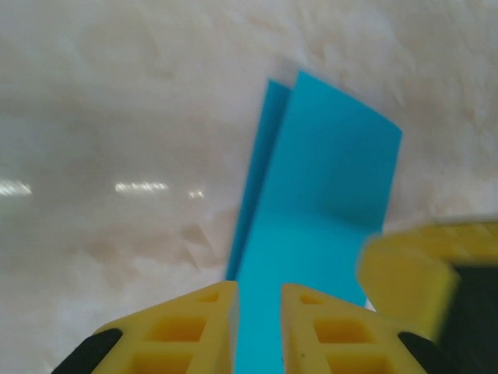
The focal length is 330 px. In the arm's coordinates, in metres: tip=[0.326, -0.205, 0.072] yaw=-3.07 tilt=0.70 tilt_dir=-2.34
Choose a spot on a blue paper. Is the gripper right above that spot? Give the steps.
Blue paper: pixel (330, 192)
Spot straight below the gripper: (188, 253)
Gap right in the image ≈ 0.080 m
Gap up in the image ≈ 0.026 m
Image right, in the arm's axes = (cos(yaw), sin(yaw)) = (cos(-3.07), sin(-3.07)) = (-0.997, -0.072)
Image up, in the arm's axes = (-sin(yaw), cos(yaw)) = (0.072, -0.997)
Move = gap right × image right + gap up × image up = 0.080 × (-0.997, -0.072) + 0.026 × (0.072, -0.997) = (-0.078, -0.032) m
Goal = tip + move = (0.326, -0.205) + (-0.078, -0.032) = (0.248, -0.237) m
Length of the move = √((-0.078)² + (-0.032)²) = 0.084 m
Lined up (within 0.02 m)? 0.084 ≥ 0.02, so no
